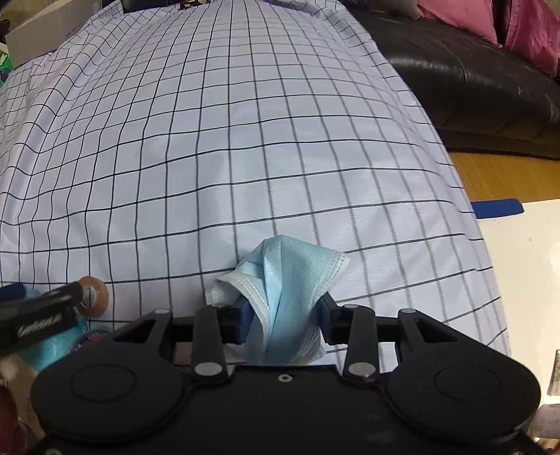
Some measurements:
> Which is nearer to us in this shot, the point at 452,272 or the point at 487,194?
the point at 452,272
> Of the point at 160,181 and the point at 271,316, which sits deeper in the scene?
the point at 160,181
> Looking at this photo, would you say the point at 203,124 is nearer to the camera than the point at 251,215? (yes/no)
no
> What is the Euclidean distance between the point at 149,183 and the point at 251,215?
around 11.5 centimetres
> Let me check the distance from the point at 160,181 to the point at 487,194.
around 92.1 centimetres
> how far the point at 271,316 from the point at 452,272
around 17.7 centimetres
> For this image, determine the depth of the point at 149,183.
around 23.7 centimetres
